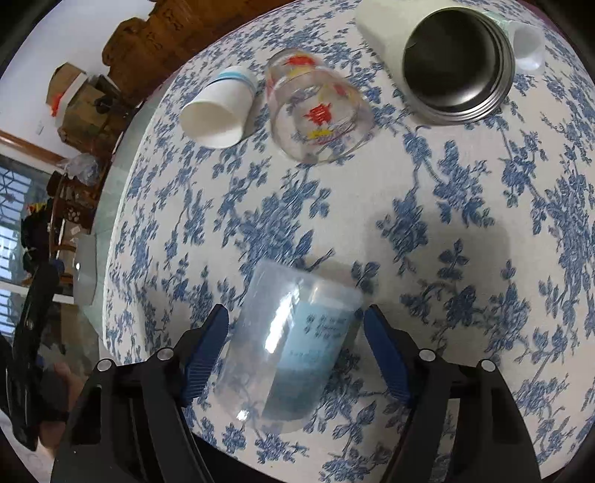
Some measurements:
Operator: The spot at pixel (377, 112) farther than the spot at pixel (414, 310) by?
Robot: 3.5 centimetres.
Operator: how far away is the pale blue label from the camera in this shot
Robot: 8.5 centimetres.
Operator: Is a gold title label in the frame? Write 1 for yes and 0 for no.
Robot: 0
